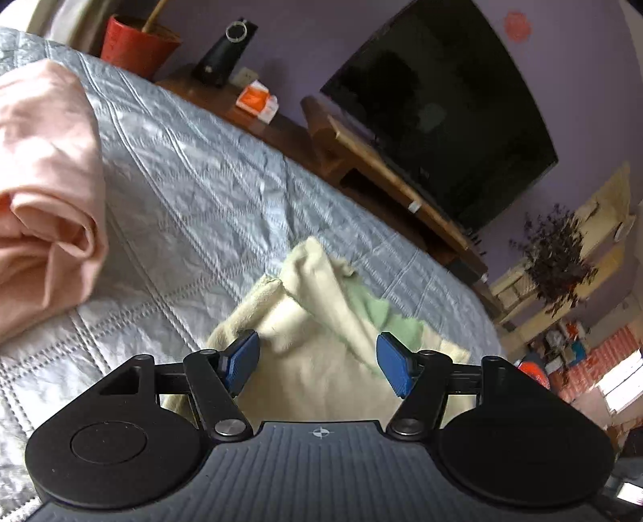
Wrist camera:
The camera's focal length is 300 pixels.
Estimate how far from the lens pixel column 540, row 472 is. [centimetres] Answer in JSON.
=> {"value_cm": 4}
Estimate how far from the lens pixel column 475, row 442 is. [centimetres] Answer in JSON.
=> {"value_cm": 5}
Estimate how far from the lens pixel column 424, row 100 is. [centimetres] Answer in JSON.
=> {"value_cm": 88}
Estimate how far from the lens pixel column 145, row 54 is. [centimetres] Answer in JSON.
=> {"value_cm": 53}
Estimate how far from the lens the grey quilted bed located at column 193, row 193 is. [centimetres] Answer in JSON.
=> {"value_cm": 22}
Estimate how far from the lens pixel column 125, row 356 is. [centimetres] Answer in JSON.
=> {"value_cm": 11}
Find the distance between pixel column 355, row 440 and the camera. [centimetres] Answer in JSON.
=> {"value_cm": 6}
